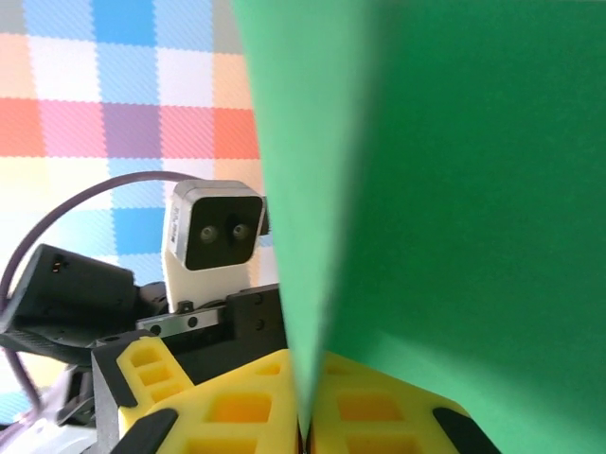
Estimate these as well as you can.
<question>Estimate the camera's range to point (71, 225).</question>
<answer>61.1cm.</answer>
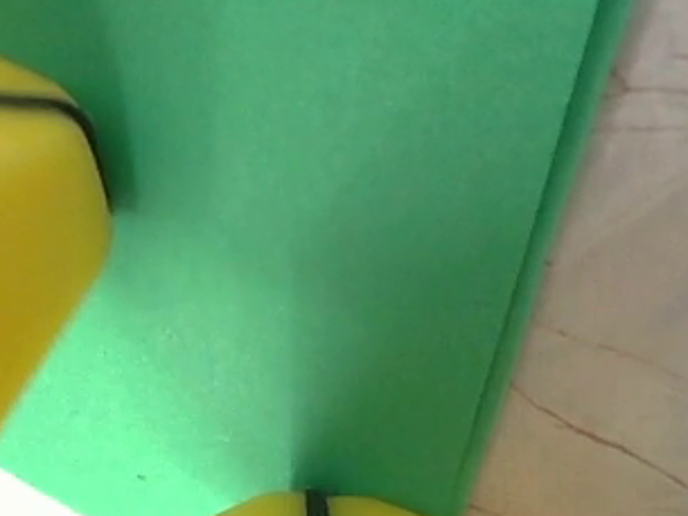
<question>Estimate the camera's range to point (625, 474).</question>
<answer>7.4cm.</answer>
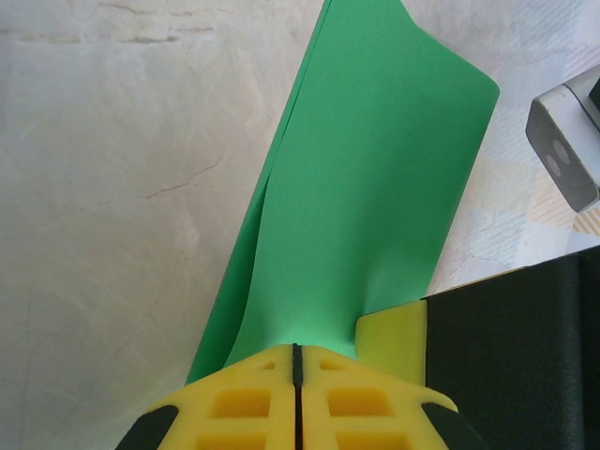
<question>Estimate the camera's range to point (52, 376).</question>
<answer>6.7cm.</answer>
